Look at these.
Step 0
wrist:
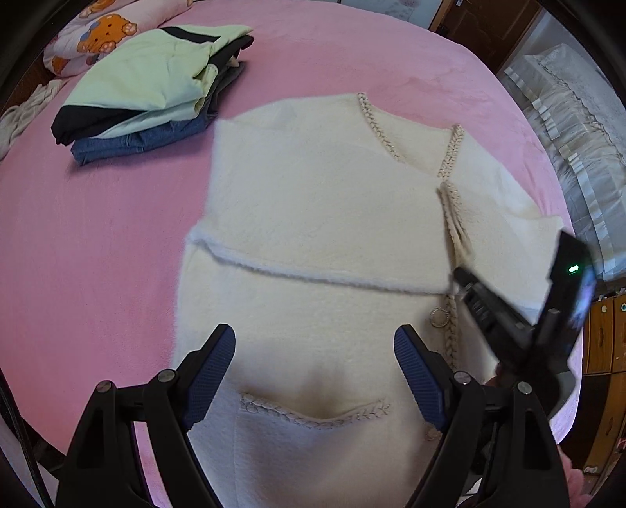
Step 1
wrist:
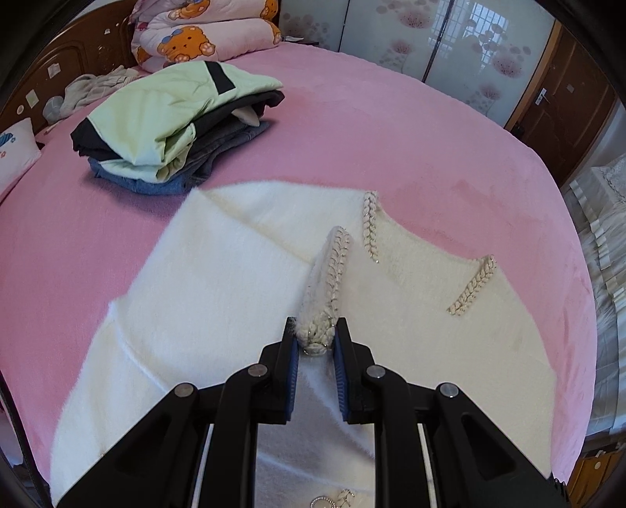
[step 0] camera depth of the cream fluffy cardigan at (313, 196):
26 cm
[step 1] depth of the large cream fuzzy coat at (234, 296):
22 cm
